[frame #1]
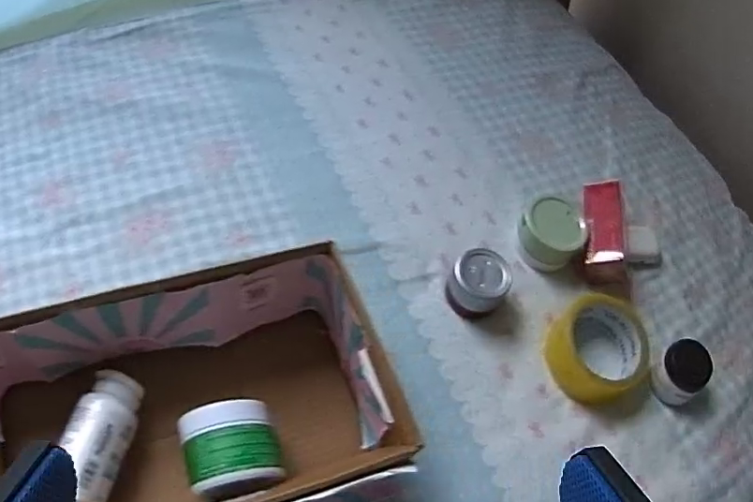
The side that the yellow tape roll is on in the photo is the right.
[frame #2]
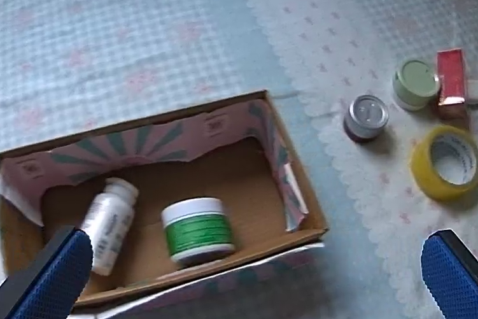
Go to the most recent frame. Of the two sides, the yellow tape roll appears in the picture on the right.
